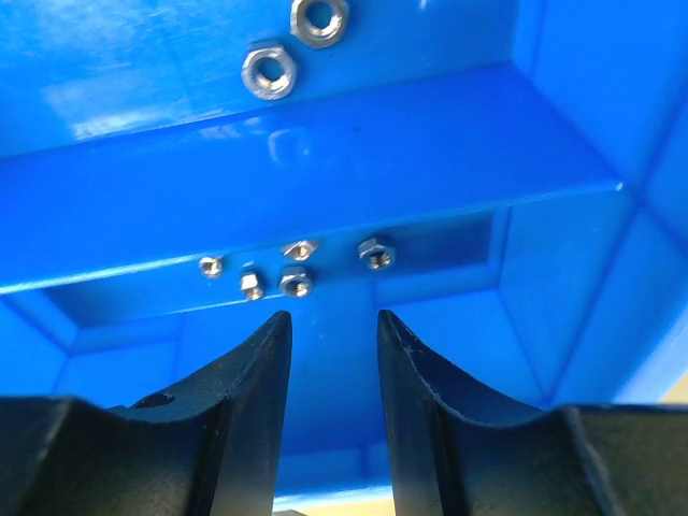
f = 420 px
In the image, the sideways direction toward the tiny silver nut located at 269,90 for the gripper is left.
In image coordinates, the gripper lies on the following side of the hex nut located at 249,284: right.
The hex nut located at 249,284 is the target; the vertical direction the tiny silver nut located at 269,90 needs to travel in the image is down.
